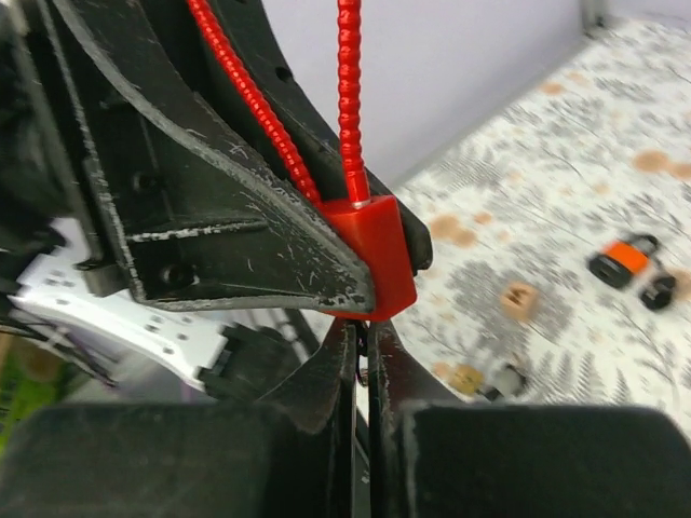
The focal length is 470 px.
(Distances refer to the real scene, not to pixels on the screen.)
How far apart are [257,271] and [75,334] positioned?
0.703m

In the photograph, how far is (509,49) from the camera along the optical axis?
78.0cm

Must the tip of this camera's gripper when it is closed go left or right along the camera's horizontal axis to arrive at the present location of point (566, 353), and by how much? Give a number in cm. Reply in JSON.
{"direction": "right", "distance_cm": 21.6}

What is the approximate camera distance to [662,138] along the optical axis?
564 millimetres

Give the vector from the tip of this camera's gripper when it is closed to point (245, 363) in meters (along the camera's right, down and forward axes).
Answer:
(-0.102, 0.081, 0.307)

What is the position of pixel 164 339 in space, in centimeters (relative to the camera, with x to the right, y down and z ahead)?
(-17.2, 7.7, 45.1)

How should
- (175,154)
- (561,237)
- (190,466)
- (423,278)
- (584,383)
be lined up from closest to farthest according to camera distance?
(190,466) → (175,154) → (584,383) → (561,237) → (423,278)

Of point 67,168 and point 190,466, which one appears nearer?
point 190,466

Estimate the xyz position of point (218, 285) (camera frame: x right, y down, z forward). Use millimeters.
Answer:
(-39, 8, 147)

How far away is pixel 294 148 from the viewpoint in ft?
0.443

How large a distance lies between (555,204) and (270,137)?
1.728 feet

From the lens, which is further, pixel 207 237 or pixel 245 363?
pixel 245 363

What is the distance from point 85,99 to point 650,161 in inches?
24.23

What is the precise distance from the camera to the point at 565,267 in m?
0.516

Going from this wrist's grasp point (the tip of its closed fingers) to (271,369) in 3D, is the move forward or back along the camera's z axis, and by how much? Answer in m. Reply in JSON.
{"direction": "forward", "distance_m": 0.312}

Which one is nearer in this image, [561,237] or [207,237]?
[207,237]

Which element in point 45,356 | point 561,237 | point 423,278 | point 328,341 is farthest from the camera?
point 45,356

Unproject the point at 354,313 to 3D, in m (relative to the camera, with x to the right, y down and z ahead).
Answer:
(0.003, 0.014, 0.122)

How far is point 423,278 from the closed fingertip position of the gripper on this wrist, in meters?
0.458

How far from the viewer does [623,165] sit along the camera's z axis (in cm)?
56.5

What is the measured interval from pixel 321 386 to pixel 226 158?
6.7cm

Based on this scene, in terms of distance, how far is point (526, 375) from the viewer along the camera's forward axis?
0.461m

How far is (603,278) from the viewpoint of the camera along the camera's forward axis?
478 millimetres

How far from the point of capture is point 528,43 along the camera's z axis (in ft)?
2.595

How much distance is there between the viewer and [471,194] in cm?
65.0

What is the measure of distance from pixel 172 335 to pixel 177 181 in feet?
1.136

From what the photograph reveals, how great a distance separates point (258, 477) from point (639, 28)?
910 mm
